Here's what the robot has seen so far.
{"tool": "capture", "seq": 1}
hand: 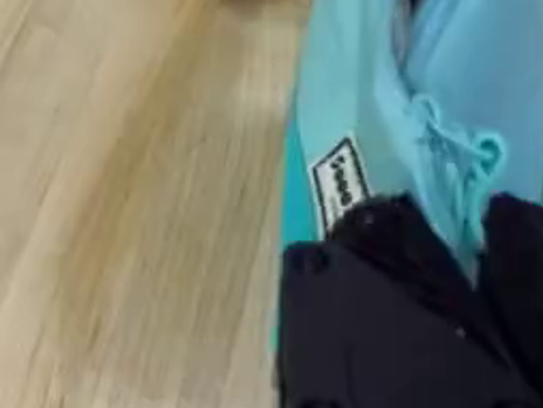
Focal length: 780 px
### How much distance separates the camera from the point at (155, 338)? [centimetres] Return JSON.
{"result_cm": 28.7}

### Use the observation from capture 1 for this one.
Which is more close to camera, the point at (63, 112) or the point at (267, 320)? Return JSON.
{"result": "point at (267, 320)"}

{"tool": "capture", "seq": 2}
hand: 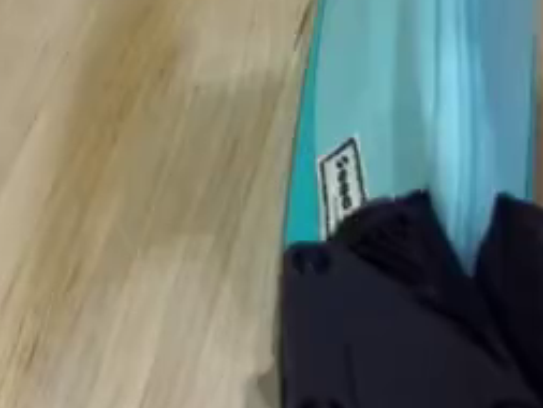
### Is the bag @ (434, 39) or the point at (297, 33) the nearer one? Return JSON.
{"result": "bag @ (434, 39)"}

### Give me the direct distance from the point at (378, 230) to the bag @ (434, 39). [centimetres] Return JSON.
{"result_cm": 5.6}

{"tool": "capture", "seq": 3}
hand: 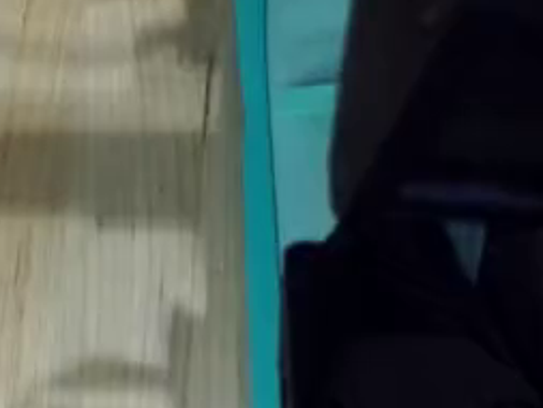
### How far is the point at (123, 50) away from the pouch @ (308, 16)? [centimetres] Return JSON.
{"result_cm": 7.6}

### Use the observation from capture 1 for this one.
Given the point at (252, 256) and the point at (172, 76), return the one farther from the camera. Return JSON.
{"result": "point at (172, 76)"}

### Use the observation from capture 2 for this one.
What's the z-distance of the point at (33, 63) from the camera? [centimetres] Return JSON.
{"result_cm": 32.2}

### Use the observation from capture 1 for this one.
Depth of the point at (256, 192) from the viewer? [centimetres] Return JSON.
{"result_cm": 31.4}

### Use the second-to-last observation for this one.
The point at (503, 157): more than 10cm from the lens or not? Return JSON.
{"result": true}

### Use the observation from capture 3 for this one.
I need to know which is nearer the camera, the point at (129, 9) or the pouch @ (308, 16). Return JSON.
{"result": "pouch @ (308, 16)"}

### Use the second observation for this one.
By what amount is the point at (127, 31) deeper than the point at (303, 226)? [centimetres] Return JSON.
{"result_cm": 10.8}

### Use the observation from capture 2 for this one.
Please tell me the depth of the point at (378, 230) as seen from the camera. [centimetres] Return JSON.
{"result_cm": 17.7}

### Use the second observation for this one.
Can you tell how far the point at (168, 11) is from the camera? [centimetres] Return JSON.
{"result_cm": 33.7}

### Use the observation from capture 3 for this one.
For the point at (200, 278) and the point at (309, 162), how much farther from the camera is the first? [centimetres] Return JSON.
{"result_cm": 4.4}

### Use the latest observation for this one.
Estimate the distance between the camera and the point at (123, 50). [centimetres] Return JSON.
{"result_cm": 27.4}

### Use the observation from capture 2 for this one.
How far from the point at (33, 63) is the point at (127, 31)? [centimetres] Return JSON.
{"result_cm": 4.2}

